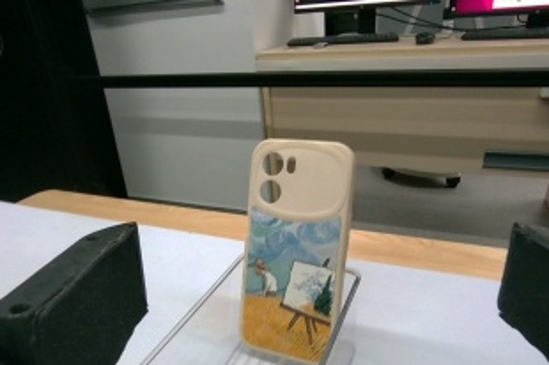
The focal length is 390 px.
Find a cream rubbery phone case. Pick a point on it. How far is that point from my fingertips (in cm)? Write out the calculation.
Where the fingertips would meet: pixel (316, 234), depth: about 11.2 cm
Cream rubbery phone case: pixel (301, 169), depth: about 28.3 cm
Ahead = object depth - fingertip depth = 28.3 - 11.2 = 17.1 cm
Right of the fingertips: about 0.3 cm
Down from the fingertips: about -3.8 cm
Distance = sqrt(ahead^2 + right^2 + down^2) = sqrt(17.1^2 + 0.3^2 + (-3.8)^2) = 17.5 cm
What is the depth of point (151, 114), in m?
1.725
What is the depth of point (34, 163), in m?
1.502
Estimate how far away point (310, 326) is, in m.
0.286
